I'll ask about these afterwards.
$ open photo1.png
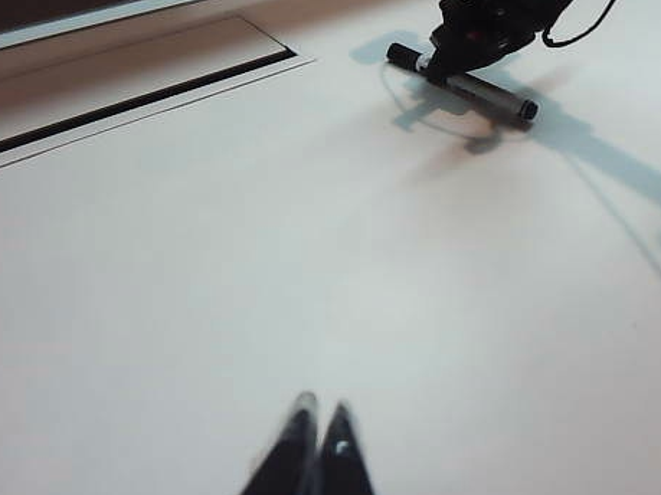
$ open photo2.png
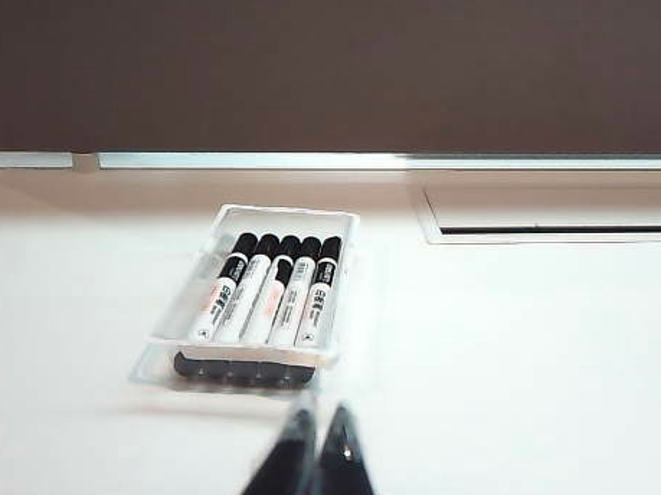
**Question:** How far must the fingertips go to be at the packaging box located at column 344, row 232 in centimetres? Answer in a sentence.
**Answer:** Measured at the fingertips, my distance to the packaging box located at column 344, row 232 is 40.0 cm.

